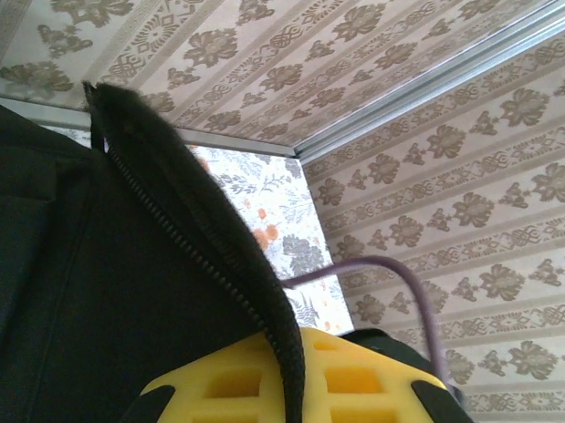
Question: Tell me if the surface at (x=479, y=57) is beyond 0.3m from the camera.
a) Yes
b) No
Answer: a

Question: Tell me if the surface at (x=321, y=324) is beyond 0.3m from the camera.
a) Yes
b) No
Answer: a

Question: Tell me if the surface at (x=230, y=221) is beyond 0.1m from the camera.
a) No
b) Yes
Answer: a

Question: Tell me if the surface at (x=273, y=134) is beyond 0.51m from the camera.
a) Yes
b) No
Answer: a

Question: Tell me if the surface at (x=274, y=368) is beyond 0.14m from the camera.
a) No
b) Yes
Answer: a

